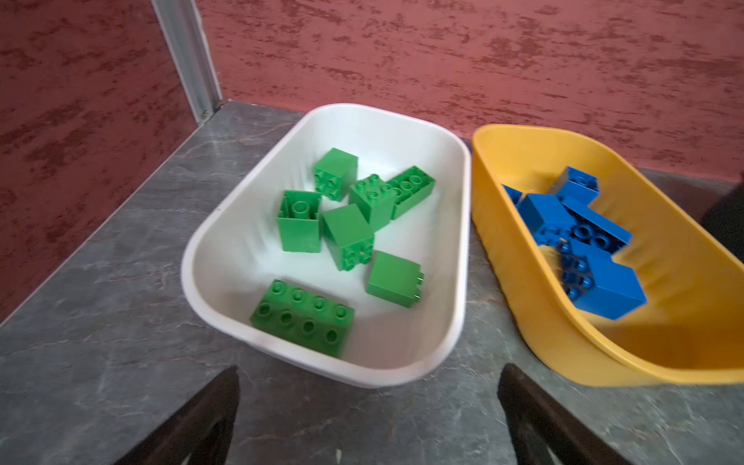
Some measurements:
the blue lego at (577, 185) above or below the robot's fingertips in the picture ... above
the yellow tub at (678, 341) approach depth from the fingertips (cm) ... 8.4
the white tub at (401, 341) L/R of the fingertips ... right
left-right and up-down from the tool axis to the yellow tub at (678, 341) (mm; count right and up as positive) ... [+247, -79]
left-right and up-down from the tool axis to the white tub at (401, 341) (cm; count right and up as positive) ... [+2.6, -6.7]
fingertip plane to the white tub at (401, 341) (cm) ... 7.7
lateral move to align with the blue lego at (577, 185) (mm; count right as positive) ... +220
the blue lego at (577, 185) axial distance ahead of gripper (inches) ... 7.9
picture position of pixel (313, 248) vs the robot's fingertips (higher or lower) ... higher
